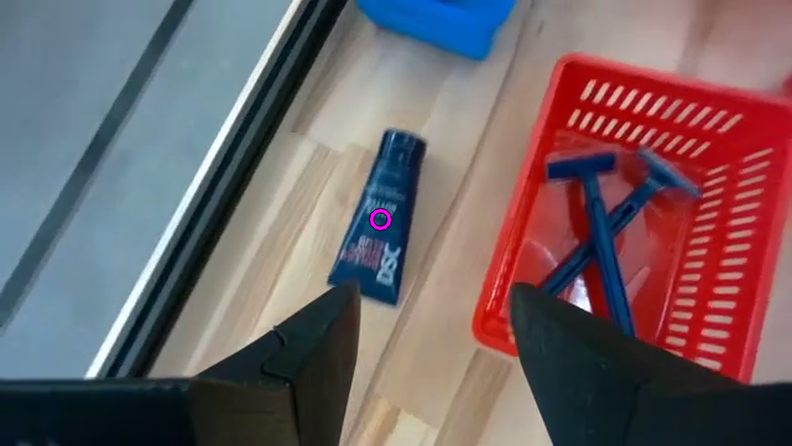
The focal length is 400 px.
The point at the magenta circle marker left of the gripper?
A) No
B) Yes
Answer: B
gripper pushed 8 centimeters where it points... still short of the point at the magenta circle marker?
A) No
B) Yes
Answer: B
